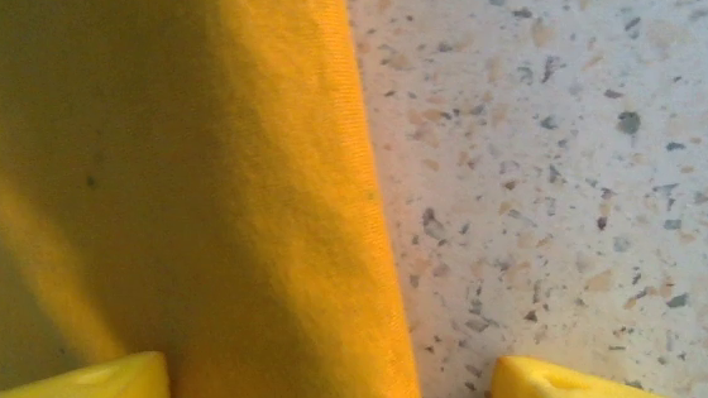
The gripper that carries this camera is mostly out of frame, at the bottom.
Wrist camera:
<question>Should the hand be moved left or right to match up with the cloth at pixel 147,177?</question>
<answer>Left.</answer>
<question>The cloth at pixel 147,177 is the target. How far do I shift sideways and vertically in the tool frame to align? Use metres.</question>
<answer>0.038 metres left / 0.031 metres up.</answer>
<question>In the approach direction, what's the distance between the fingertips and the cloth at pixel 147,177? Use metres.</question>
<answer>0.026 metres.</answer>
